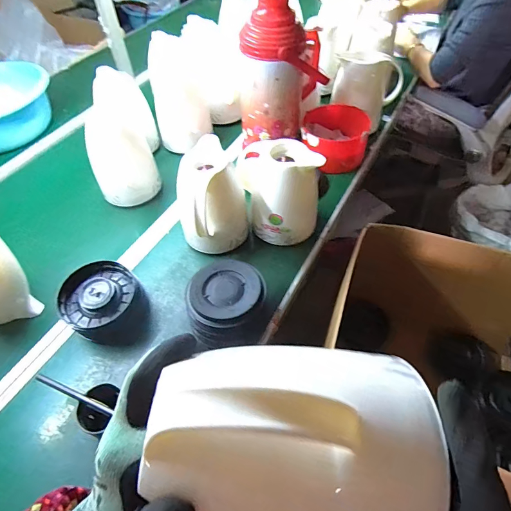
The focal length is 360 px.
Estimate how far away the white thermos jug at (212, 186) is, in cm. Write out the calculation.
Edge pixels: (203, 135), (223, 253)
Physical size ≈ 23.7 cm
Size in pixels = sqrt((223 - 203)^2 + (253 - 135)^2) = 120 px
Depth = focal length * physical size / size in pixels = 360 * 23.7 / 120 = 71.1 cm
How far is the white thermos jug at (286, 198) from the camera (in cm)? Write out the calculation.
Edge pixels: (281, 138), (281, 246)
Physical size ≈ 21.7 cm
Size in pixels = 246 - 138 = 108 px
Depth = focal length * physical size / size in pixels = 360 * 21.7 / 108 = 72.3 cm
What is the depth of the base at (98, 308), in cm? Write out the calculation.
Edge pixels: (56, 302), (149, 302)
Physical size ≈ 16.2 cm
Size in pixels = 149 - 56 = 93 px
Depth = focal length * physical size / size in pixels = 360 * 16.2 / 93 = 62.7 cm
